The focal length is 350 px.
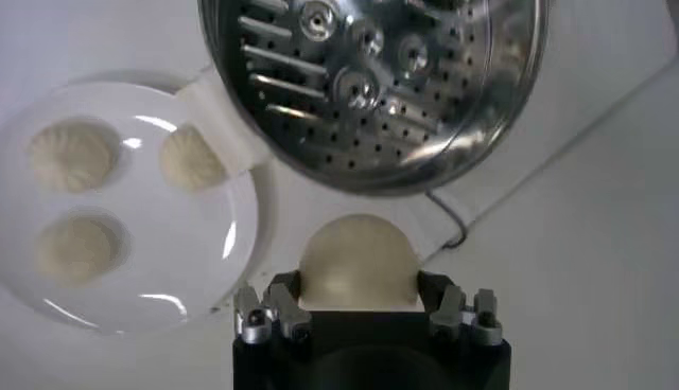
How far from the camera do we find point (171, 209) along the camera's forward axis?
1.527 feet

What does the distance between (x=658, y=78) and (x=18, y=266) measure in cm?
104.8

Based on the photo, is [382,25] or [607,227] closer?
[382,25]

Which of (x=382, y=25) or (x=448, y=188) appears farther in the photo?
(x=448, y=188)

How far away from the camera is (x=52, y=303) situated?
0.449 meters

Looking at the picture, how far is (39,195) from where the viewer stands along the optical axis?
42.4 cm

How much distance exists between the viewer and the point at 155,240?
18.44 inches

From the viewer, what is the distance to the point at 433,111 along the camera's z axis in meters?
0.361

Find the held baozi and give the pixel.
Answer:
(358, 262)

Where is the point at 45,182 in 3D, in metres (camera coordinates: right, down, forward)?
(-0.366, -0.017, 0.422)

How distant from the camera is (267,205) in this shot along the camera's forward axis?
500 mm

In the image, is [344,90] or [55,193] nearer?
[344,90]

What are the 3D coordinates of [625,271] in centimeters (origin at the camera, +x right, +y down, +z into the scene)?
(57.7, 15.4, 70.5)

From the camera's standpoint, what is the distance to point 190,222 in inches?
18.65

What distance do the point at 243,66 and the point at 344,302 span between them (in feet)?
0.777

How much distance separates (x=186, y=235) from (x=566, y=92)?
652mm

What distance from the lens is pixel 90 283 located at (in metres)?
0.460

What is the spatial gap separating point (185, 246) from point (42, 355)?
233mm
